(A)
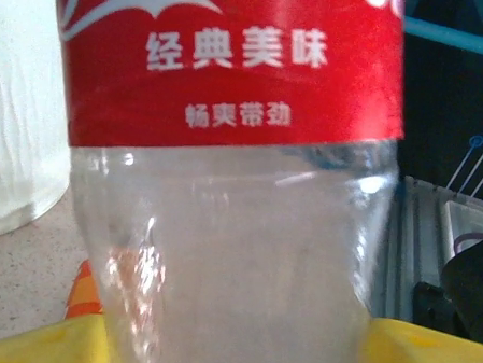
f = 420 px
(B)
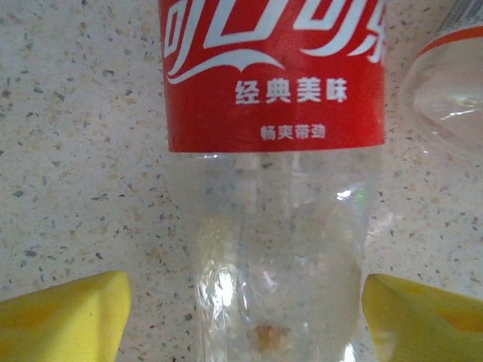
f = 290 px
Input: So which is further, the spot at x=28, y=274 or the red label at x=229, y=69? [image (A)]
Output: The spot at x=28, y=274
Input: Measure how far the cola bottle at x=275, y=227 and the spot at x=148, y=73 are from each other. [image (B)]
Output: Roughly 8.2 cm
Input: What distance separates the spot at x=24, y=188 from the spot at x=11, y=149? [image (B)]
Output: Roughly 1.7 cm
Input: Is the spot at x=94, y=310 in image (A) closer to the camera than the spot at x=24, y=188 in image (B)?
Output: No
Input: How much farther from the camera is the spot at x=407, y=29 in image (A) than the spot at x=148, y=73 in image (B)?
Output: 41.6 cm
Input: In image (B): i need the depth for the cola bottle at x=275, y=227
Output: Roughly 12.8 cm
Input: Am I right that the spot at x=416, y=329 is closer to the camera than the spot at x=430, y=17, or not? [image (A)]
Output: Yes
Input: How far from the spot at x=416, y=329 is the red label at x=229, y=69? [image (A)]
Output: Roughly 6.4 cm
